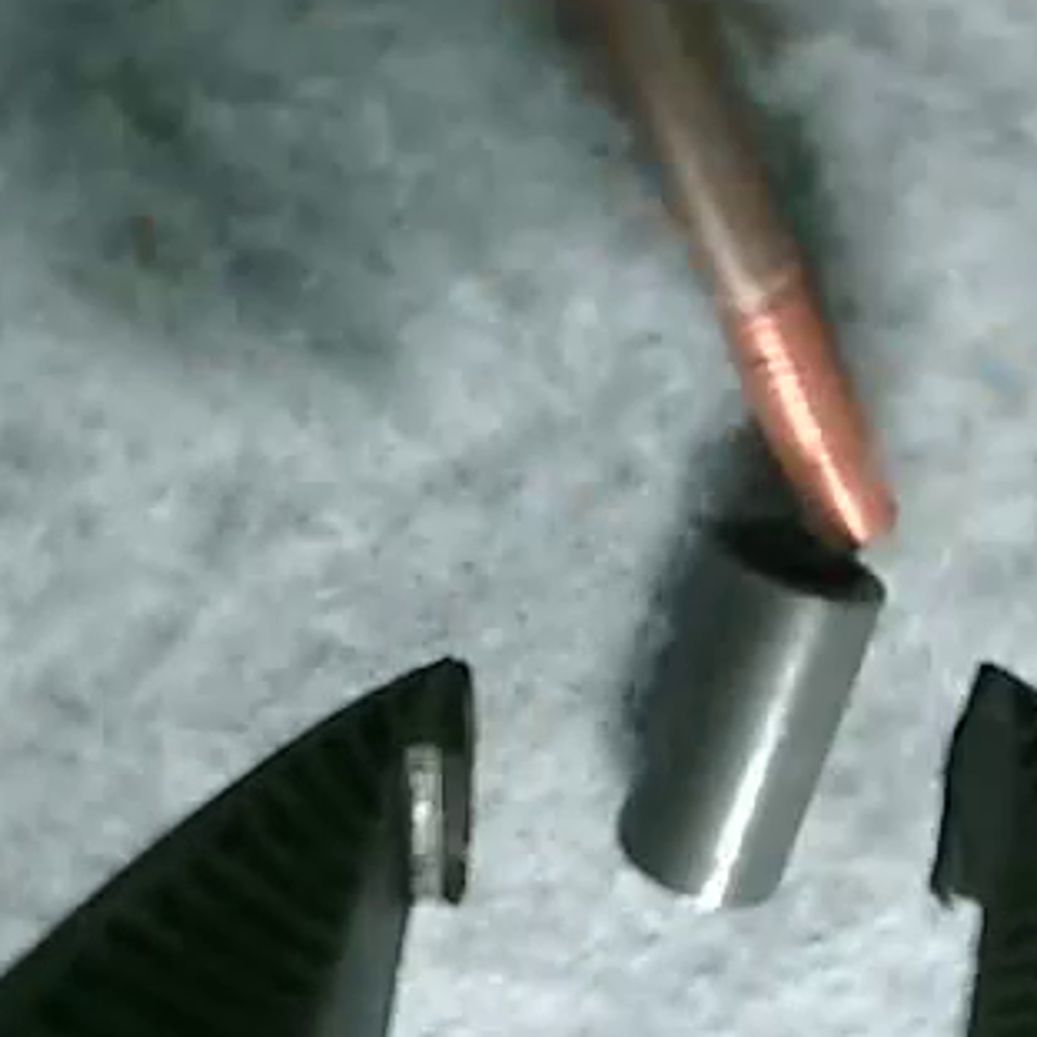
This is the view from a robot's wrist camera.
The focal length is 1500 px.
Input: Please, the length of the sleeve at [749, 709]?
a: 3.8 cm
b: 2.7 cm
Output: a
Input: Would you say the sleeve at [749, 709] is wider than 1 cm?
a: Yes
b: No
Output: a
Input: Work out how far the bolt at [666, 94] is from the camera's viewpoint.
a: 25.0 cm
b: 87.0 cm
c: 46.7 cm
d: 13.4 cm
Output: d
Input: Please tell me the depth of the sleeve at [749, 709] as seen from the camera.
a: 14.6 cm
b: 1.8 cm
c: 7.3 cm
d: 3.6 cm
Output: a
